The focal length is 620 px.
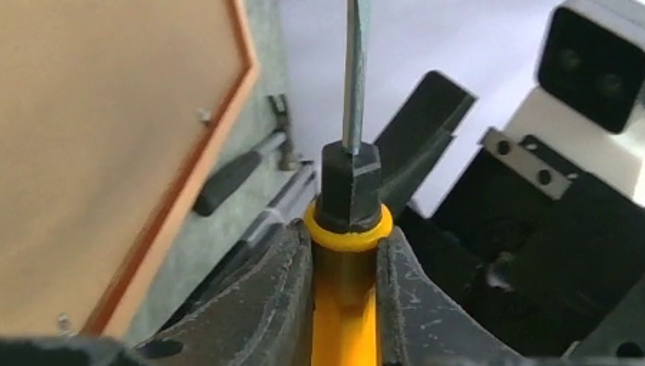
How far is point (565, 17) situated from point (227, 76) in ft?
1.057

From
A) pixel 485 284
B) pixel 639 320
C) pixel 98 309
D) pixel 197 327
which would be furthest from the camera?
pixel 98 309

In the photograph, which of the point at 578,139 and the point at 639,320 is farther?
the point at 578,139

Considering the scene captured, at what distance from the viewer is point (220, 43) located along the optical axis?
1.584 feet

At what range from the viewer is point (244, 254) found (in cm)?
53.2

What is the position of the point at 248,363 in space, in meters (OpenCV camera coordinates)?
(-0.008, 0.020, 0.070)

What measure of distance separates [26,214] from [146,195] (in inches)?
3.88

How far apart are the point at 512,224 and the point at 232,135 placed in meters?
0.331

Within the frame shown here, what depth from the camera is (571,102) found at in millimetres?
230

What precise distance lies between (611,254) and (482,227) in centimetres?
5.2

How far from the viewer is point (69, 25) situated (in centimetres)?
29.7

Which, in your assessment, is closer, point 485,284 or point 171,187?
point 485,284

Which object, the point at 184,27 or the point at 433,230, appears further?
the point at 184,27

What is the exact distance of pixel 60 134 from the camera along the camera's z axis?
286 millimetres

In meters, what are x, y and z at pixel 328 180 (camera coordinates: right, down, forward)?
(0.002, -0.001, 0.128)

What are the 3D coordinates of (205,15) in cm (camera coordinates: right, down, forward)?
(-8.5, -12.3, 45.7)

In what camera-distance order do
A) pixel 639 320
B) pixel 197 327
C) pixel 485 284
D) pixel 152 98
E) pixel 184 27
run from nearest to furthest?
pixel 197 327 → pixel 639 320 → pixel 485 284 → pixel 152 98 → pixel 184 27

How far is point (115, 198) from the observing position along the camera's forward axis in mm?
327

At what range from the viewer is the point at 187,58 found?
1.387ft

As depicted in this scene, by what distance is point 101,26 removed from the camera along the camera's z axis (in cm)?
32.1

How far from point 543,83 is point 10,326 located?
8.95 inches

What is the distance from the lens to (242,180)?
1.638ft

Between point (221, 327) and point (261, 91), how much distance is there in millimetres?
547
